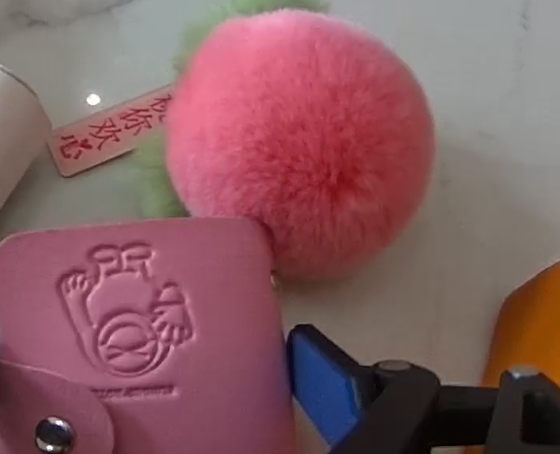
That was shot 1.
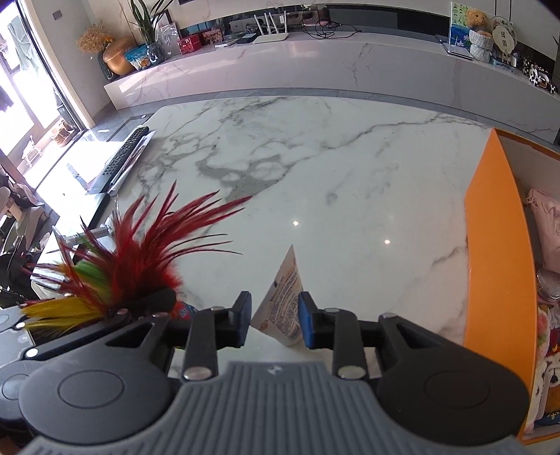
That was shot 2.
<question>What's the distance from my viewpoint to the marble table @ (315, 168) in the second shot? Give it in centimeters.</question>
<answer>36 cm.</answer>
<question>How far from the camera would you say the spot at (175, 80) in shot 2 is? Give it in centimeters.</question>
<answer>156 cm.</answer>
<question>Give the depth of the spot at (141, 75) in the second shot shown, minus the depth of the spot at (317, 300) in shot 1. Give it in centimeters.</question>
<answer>138 cm.</answer>
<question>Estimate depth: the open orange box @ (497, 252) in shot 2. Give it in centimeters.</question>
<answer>17 cm.</answer>
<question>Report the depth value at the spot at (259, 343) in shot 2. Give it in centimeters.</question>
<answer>24 cm.</answer>
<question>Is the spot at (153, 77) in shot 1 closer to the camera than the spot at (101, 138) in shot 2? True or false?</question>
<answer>True.</answer>
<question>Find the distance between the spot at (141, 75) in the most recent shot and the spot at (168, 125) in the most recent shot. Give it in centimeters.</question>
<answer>163 cm.</answer>
